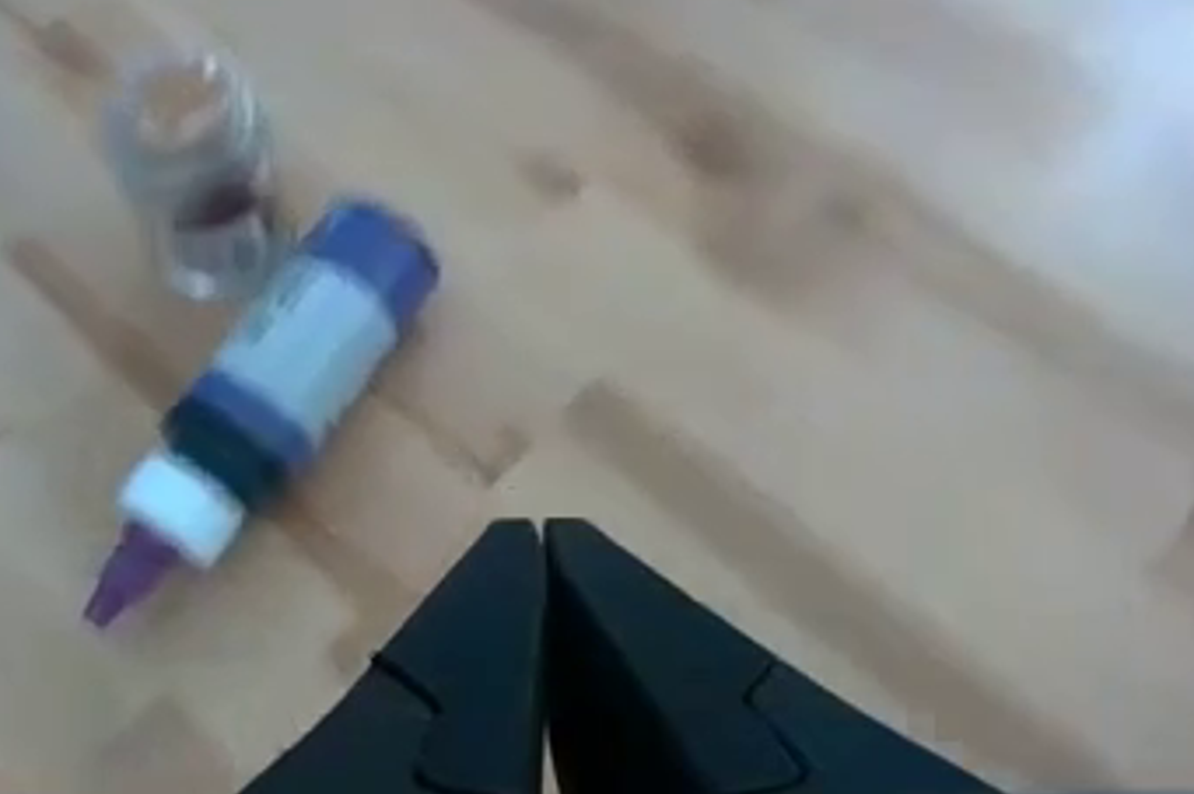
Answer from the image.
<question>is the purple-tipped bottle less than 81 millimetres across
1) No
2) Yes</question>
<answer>2</answer>
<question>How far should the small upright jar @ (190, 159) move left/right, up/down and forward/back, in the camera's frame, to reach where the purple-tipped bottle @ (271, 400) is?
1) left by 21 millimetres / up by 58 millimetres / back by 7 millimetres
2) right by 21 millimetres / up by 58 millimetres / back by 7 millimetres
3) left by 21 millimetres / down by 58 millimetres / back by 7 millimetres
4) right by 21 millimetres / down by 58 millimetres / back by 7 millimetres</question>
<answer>4</answer>
